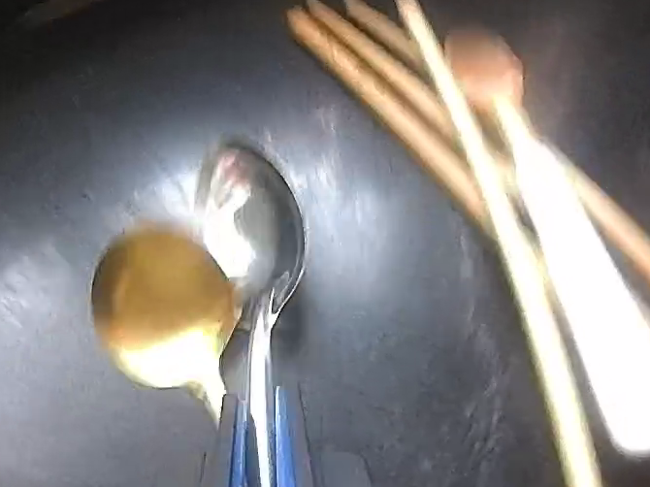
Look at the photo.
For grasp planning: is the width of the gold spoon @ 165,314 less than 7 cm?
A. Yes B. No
A.
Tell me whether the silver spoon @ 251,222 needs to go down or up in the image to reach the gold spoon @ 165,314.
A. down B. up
A.
